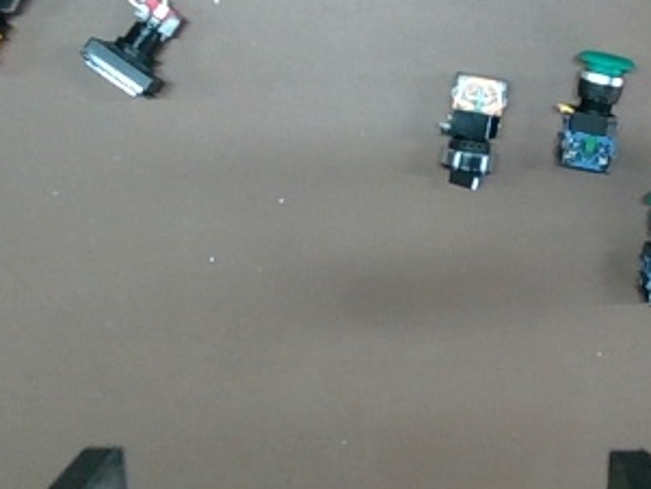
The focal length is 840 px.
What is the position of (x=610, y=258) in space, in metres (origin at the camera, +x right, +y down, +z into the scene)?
(0.207, 0.010, 0.592)

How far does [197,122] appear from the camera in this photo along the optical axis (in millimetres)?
597

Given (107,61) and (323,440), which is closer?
(107,61)

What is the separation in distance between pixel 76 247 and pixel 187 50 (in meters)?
0.167

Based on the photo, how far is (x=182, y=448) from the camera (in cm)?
66.9

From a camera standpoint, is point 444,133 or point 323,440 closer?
point 444,133

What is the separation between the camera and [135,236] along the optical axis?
0.626 m

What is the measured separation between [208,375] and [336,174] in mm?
182

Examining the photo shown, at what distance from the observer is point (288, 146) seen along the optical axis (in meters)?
0.595

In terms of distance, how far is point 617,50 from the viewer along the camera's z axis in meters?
0.551

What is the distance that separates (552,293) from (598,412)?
10.1 centimetres

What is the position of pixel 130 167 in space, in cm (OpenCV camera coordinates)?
(-13.8, -5.6, 61.2)

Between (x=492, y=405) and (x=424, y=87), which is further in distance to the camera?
(x=492, y=405)

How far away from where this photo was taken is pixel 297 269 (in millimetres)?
619

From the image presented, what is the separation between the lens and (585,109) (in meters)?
0.553

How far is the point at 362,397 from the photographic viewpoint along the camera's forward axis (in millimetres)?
642

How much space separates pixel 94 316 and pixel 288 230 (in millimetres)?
161

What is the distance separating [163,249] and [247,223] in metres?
0.066

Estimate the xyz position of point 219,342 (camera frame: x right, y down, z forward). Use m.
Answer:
(-0.077, 0.071, 0.642)

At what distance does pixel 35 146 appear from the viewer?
0.615 meters
